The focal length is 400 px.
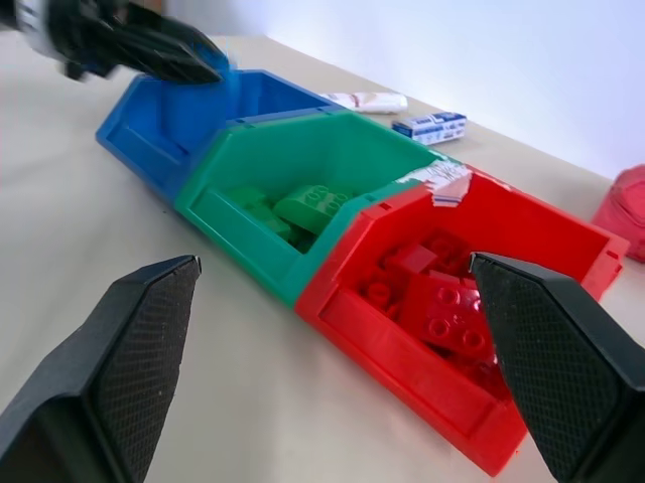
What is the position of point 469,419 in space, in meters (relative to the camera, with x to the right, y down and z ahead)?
(0.066, 0.078, 0.172)

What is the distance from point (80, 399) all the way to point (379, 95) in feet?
2.064

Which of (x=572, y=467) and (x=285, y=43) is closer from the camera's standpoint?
(x=572, y=467)

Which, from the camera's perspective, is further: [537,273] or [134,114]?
[134,114]

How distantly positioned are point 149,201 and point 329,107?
0.168 m

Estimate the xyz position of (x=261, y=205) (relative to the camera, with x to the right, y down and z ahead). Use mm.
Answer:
(-39, -24, 279)

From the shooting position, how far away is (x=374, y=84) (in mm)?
764

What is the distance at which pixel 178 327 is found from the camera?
0.286 ft

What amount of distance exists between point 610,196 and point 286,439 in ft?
1.290

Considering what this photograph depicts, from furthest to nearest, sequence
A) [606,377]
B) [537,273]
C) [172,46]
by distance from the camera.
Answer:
[172,46], [537,273], [606,377]

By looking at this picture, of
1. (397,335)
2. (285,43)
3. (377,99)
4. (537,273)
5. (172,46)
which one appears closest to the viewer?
(537,273)

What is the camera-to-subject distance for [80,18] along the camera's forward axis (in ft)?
0.797

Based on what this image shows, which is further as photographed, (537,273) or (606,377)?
(537,273)

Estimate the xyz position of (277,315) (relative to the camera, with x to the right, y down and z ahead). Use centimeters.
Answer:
(-2.5, 4.6, 24.5)

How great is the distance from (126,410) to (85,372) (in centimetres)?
1.1

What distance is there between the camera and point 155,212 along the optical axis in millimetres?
312

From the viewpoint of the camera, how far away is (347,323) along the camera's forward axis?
209mm

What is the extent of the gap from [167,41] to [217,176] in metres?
0.096

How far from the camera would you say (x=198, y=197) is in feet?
0.854

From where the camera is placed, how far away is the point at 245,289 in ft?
0.851

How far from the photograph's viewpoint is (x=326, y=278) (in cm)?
21.3

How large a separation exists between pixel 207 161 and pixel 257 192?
0.140 ft

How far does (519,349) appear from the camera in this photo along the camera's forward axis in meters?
0.080
